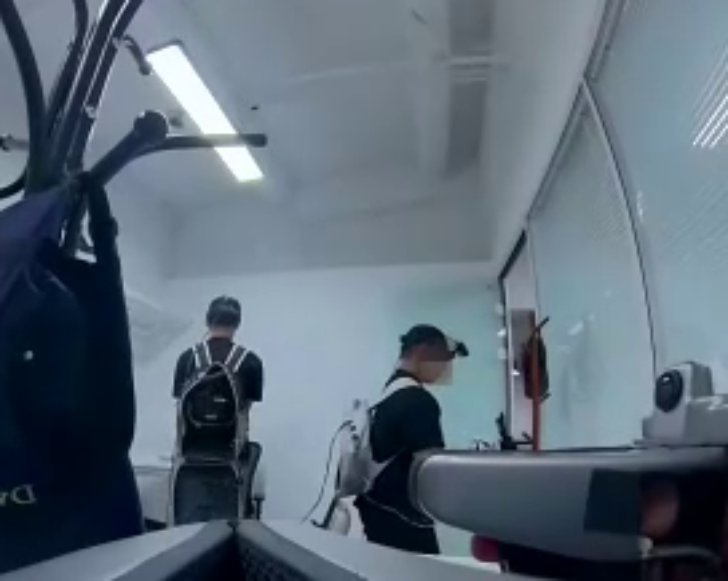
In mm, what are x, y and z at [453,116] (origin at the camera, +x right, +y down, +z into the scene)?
(742, -1353, 3185)

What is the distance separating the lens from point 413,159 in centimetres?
366.8

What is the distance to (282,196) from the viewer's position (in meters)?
3.731

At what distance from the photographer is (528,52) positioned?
2.064 metres

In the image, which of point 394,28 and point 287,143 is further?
point 287,143

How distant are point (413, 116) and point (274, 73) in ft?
3.712

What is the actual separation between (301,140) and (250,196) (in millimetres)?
881

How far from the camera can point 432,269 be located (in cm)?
352.7

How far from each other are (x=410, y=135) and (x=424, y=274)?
115.2 centimetres

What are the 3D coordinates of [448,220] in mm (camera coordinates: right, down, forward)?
(744, -605, 3655)

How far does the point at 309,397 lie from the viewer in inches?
127.50

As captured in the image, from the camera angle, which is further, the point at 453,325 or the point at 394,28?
the point at 453,325

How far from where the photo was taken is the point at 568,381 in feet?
6.303

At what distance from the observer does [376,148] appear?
3.497m

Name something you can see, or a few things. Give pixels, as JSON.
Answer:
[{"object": "cap", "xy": [426, 341]}]

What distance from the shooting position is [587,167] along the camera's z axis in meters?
1.611

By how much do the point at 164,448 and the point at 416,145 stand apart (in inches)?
136.85

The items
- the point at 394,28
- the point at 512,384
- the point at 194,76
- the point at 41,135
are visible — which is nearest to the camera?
the point at 41,135
